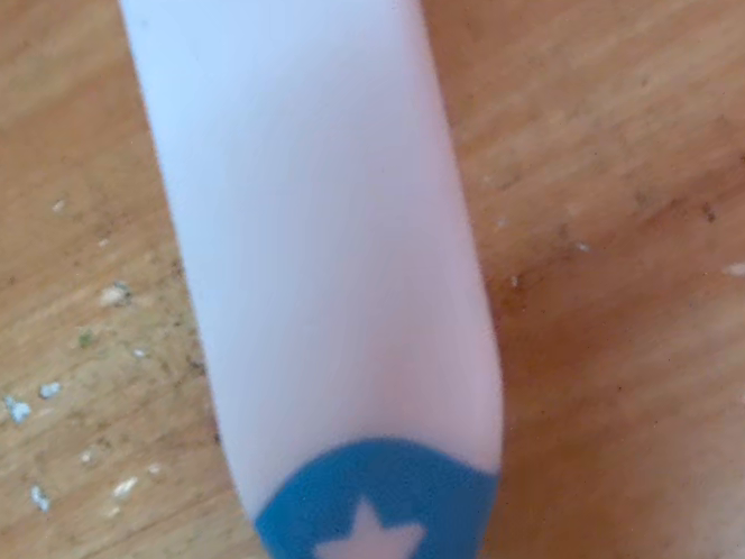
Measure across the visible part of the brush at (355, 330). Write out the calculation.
Physical span ≈ 3.4 cm
Endpoints: (206, 366), (486, 300)
Apparent span = √((486 − 206)² + (366 − 300)²) = 288 px
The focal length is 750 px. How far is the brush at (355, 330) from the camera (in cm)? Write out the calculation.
Distance from the camera = focal length × physical span / apparent span = 750 × 3.4 / 288 = 8.9 cm
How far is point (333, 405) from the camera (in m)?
0.086
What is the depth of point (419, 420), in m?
0.085
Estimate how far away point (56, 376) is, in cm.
12.5
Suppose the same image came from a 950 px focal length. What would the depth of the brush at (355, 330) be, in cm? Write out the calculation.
Distance from the camera = focal length × physical span / apparent span = 950 × 3.4 / 288 = 11.2 cm
